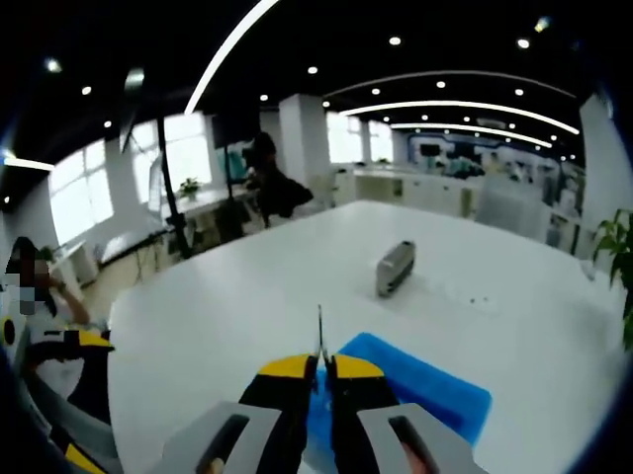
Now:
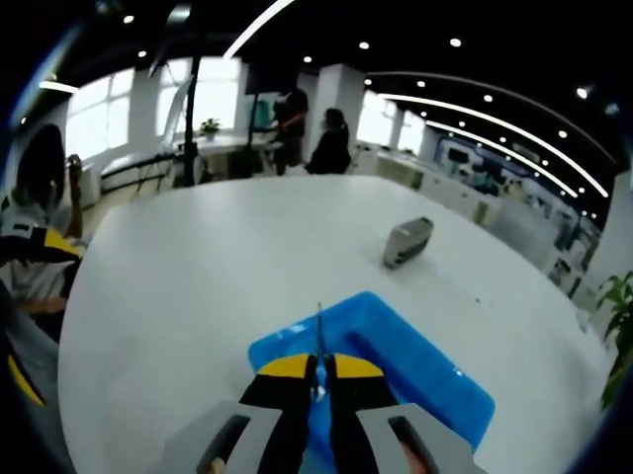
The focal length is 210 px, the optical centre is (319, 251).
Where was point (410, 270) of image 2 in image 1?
[403, 293]
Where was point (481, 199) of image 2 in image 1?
[463, 186]
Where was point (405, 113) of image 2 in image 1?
[369, 123]
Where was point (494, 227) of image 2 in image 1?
[482, 209]
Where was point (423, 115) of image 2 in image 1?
[386, 120]
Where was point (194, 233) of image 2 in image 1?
[204, 308]
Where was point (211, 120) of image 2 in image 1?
[189, 180]
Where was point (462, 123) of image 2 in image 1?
[425, 117]
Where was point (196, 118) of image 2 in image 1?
[173, 180]
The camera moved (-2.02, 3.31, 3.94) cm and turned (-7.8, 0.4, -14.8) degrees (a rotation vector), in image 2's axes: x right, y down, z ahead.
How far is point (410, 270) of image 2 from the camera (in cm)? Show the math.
Match in image 1: (403, 293)
Lens distortion: too large to triangulate
Depth by eye ~ 33.3 cm
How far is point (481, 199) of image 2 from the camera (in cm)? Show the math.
Match in image 1: (463, 186)
Lens distortion: too large to triangulate
Depth by eye ~ 174.3 cm
